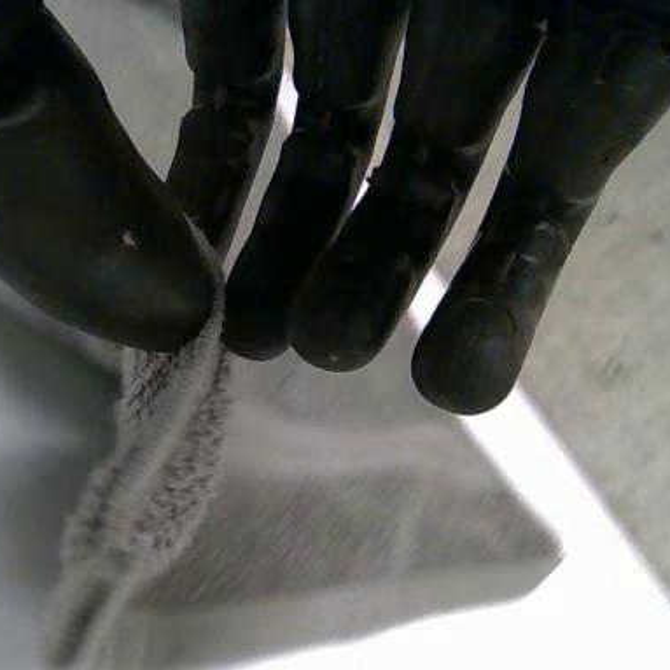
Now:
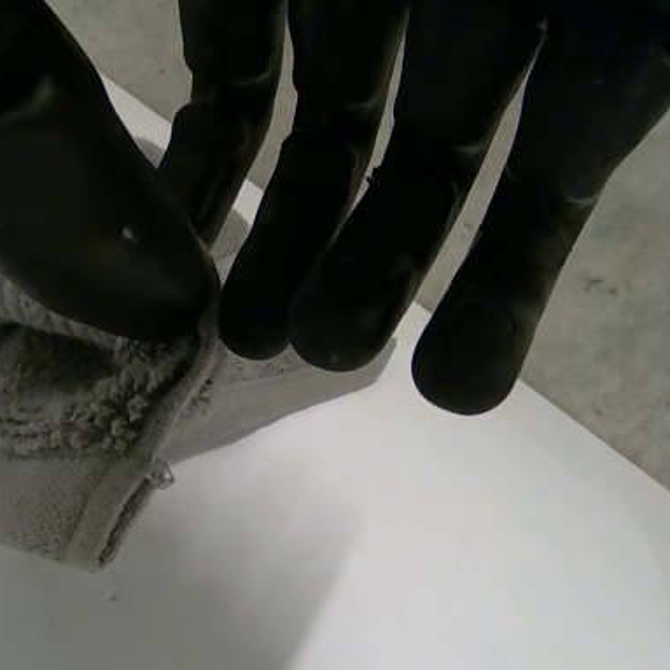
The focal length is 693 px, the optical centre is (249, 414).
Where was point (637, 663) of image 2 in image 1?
out of view
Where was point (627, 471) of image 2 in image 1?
out of view
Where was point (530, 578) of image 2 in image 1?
out of view
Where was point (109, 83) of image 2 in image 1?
hidden
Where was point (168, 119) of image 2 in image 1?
hidden
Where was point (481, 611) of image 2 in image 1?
out of view
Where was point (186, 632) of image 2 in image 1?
out of view
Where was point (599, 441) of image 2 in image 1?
out of view
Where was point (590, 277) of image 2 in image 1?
out of view
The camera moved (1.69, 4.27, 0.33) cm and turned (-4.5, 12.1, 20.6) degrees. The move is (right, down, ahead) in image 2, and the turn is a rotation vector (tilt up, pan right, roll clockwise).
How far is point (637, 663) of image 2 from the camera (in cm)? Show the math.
Match in image 1: out of view, so can't triangulate
Estimated depth ≈ 31.2 cm
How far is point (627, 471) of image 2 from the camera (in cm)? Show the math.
Match in image 1: out of view, so can't triangulate
Estimated depth ≈ 59.4 cm
